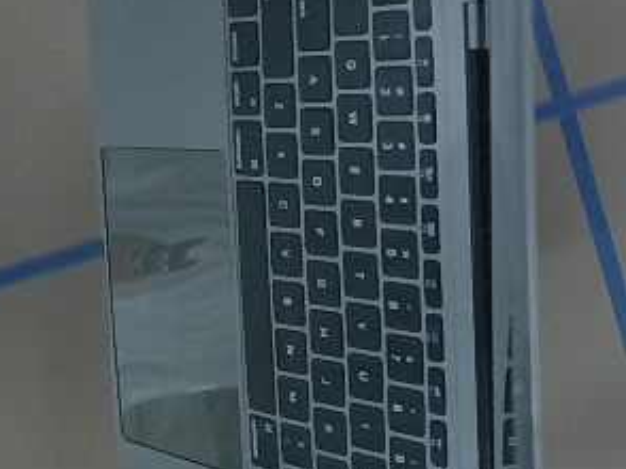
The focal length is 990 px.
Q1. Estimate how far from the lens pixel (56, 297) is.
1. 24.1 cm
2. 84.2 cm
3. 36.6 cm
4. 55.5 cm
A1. 4.

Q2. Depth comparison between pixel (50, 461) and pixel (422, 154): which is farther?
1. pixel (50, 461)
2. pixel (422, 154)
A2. 1.

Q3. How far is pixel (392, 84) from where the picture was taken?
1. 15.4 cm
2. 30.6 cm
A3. 2.

